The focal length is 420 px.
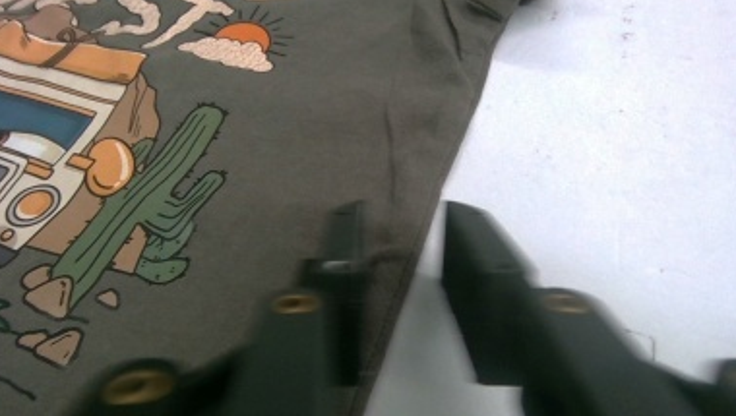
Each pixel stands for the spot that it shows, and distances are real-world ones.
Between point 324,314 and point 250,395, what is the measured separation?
0.69 inches

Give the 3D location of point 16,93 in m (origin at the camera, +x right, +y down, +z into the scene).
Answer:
(-0.135, -0.044, 0.161)

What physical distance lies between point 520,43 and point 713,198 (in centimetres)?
8.2

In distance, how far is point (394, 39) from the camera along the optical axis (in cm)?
16.0

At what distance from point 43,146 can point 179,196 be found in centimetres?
7.1

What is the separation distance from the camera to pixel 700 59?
14.8 centimetres

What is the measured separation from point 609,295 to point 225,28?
0.543ft

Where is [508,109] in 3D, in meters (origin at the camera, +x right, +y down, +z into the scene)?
(0.047, -0.033, 0.142)

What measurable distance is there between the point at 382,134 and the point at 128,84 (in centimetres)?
10.2

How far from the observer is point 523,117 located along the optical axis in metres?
0.14

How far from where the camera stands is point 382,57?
0.15m

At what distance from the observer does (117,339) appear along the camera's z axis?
93mm

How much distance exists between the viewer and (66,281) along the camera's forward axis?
0.10 meters

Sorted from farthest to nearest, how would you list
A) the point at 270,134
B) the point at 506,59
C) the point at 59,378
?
the point at 506,59 → the point at 270,134 → the point at 59,378

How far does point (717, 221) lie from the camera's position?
0.11 m

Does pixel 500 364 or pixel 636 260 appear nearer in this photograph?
pixel 500 364

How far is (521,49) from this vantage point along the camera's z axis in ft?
0.52

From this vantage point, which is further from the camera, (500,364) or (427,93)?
(427,93)

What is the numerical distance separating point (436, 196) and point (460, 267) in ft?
0.09

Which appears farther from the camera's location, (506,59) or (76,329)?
(506,59)

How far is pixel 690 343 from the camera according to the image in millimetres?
98

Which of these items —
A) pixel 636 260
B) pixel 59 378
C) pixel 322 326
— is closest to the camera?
pixel 322 326

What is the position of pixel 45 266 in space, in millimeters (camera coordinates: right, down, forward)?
(-81, 15, 104)
